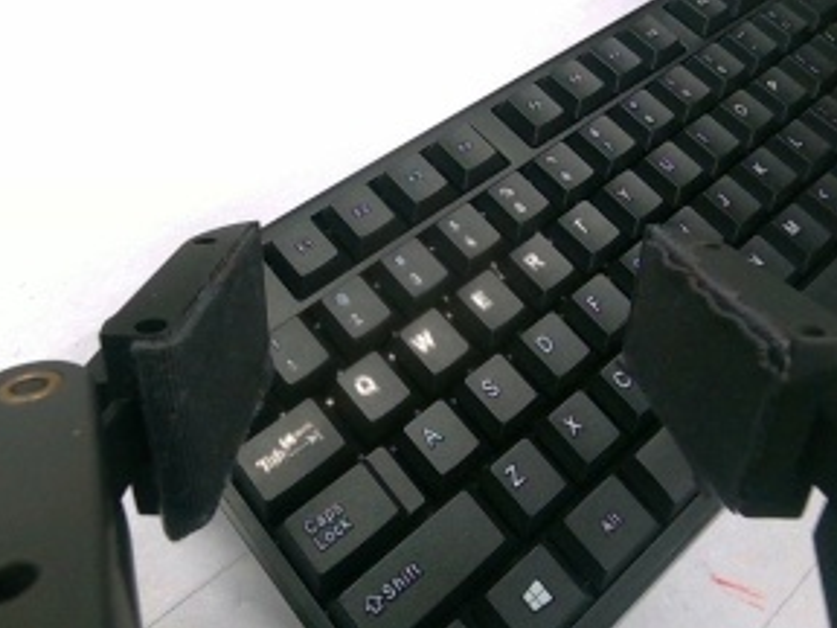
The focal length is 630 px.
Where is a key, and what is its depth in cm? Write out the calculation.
Pixel: (396, 600)
Endpoints: (392, 549), (444, 608)
Size in pixels = sqrt((444 - 392)^2 + (608 - 549)^2) = 79 px
True size ≈ 1.6 cm
Depth = focal length * true size / size in pixels = 630 * 1.6 / 79 = 12.8 cm
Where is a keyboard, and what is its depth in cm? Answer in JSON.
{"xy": [463, 504], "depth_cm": 13.8}
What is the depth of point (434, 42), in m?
0.233
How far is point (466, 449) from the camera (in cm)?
14.3
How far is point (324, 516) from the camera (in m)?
0.134
